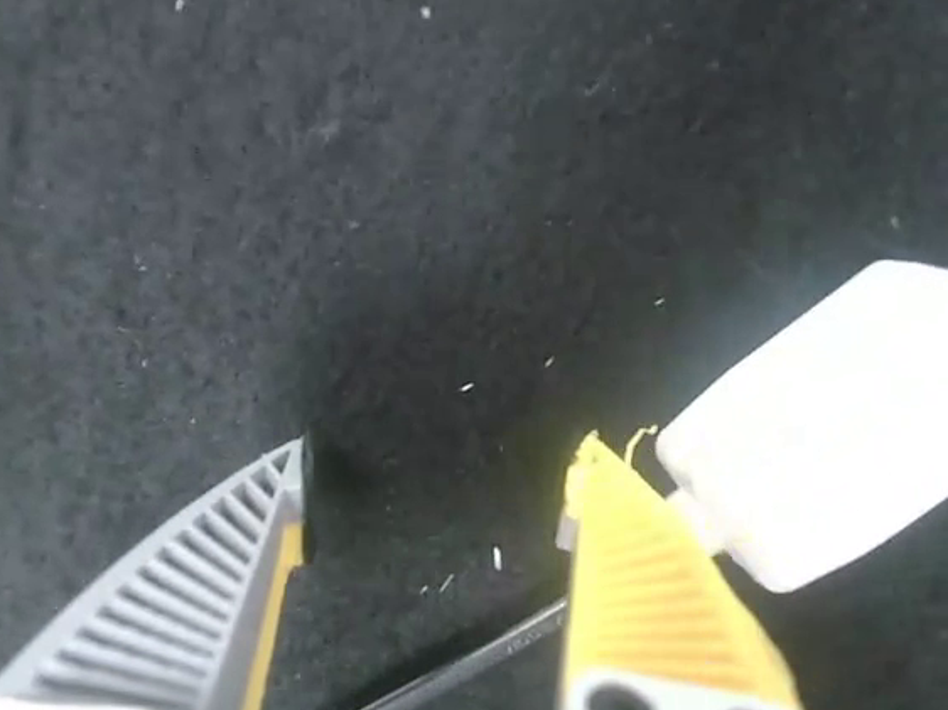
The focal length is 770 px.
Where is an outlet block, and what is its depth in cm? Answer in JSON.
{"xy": [822, 444], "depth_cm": 11.1}
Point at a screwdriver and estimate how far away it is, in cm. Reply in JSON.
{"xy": [409, 693], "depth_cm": 14.1}
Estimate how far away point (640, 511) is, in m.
0.10
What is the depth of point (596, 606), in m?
0.09
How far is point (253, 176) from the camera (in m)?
0.12
